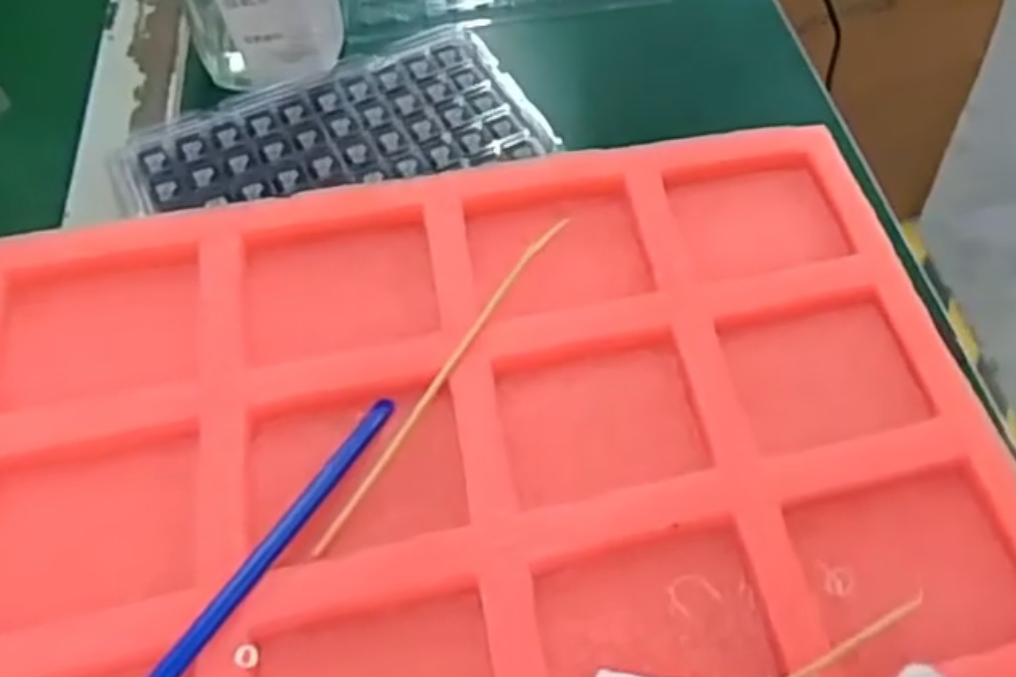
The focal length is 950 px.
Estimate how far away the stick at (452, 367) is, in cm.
32.2
